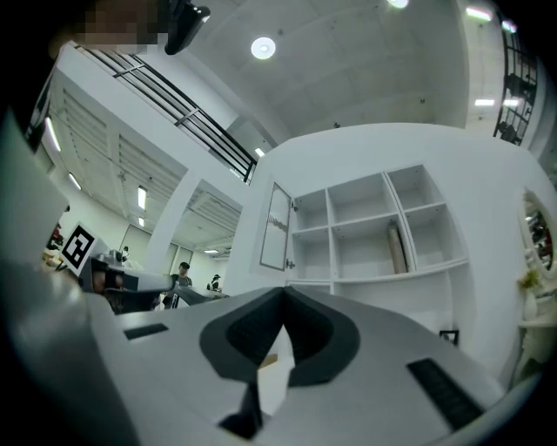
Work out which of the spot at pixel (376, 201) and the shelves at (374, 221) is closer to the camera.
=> the shelves at (374, 221)
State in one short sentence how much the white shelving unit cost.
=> The photo doesn't show what the white shelving unit cost, so I can't tell.
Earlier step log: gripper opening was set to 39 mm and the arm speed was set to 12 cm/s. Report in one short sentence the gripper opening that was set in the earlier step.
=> The gripper opening was set to 39 mm.
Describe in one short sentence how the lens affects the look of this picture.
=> The wide-angle lens bends straight lines and leaves the corners dark.
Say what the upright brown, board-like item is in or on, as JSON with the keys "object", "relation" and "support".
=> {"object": "upright brown board-like item", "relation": "in", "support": "white wall shelving unit"}
